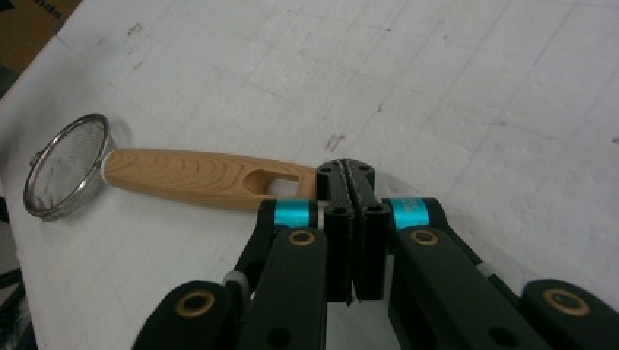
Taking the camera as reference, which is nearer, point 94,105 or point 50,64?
point 94,105

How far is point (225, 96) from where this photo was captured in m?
0.170

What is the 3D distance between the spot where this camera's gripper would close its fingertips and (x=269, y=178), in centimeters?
2.5

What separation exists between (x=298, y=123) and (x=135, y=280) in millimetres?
104

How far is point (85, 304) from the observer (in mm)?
155

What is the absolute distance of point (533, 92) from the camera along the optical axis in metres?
0.098

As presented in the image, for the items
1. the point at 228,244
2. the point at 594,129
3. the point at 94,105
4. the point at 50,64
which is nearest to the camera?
the point at 594,129

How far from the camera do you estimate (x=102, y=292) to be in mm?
152

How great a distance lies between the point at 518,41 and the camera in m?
0.107

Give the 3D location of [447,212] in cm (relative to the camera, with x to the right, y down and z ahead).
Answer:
(4.2, 1.1, 9.6)

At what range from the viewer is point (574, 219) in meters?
0.081

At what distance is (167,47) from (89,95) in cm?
8.6

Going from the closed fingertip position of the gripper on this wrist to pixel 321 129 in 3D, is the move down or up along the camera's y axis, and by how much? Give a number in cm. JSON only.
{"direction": "up", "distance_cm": 2.5}

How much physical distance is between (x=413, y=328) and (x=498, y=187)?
5.3 cm

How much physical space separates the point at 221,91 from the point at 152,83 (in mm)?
72

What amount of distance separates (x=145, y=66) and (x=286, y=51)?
0.129 metres

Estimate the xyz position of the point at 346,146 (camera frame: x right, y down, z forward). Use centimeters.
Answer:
(1.4, -1.1, 12.2)

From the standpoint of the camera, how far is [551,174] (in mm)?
87

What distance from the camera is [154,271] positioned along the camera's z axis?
0.465 feet

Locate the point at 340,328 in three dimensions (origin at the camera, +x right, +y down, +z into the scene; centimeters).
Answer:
(1.0, 4.7, 9.6)

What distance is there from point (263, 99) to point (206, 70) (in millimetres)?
58

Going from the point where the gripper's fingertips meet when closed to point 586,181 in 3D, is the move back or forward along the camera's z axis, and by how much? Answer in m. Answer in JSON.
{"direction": "back", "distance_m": 0.029}

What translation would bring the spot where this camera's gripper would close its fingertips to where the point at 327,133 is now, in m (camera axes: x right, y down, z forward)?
(-0.001, -0.023, 0.016)

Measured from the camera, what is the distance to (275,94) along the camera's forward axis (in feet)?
0.501

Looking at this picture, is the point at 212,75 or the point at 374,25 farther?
the point at 212,75

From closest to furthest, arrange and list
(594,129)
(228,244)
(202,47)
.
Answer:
(594,129)
(228,244)
(202,47)
